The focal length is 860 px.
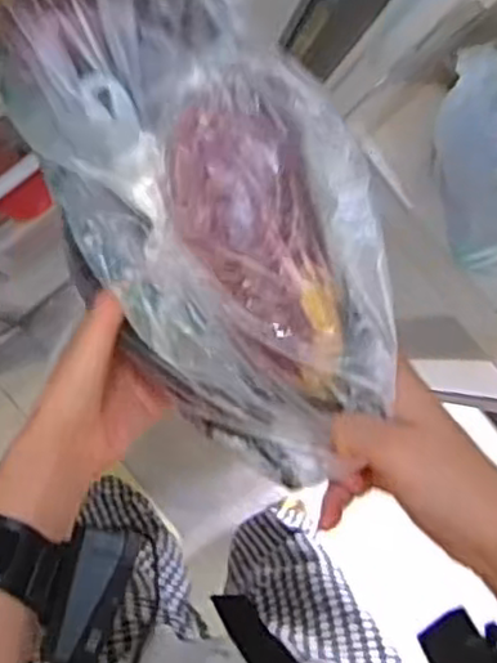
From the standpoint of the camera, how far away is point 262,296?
426 millimetres

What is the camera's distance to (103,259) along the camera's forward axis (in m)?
0.438

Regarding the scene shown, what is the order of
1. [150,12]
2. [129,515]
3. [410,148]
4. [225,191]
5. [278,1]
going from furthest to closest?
[129,515], [278,1], [410,148], [150,12], [225,191]

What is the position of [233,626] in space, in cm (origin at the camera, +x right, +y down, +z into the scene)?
(-1.2, 22.2, 65.5)

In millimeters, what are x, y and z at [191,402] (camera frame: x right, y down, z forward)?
(-32, 38, 466)

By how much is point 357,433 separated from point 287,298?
0.242 feet

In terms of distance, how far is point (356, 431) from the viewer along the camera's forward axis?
0.427 meters

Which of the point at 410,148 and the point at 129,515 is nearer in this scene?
the point at 410,148

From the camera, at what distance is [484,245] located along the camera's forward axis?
53.7 cm

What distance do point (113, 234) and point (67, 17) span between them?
147mm

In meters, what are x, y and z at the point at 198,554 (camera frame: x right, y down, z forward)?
(-0.088, 0.384, 1.490)

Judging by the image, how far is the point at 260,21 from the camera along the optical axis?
82.7 cm

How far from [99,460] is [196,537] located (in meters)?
1.050

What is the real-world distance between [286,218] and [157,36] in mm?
170

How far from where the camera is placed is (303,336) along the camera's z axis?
16.94 inches

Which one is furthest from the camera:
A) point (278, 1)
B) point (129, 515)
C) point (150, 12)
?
point (129, 515)

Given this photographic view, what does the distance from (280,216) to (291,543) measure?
884 mm

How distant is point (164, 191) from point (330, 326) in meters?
0.108

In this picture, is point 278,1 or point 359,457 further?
point 278,1

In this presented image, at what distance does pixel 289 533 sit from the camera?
1.274 metres

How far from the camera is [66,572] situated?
17.30 inches

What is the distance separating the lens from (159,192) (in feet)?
1.433

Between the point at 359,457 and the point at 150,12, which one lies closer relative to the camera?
the point at 359,457
